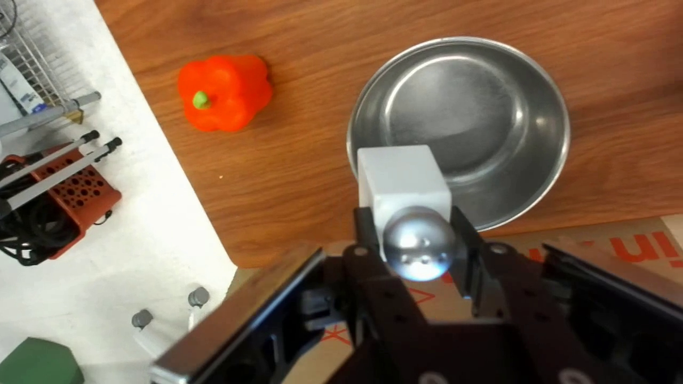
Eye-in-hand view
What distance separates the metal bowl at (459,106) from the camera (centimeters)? It's 25.6cm away.
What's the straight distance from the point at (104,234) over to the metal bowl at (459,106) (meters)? Just about 1.608m.
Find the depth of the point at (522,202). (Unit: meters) The depth is 0.235m.
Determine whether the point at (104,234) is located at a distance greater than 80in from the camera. no
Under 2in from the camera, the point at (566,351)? no
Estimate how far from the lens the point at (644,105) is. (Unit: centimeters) Maybe 23.4cm.
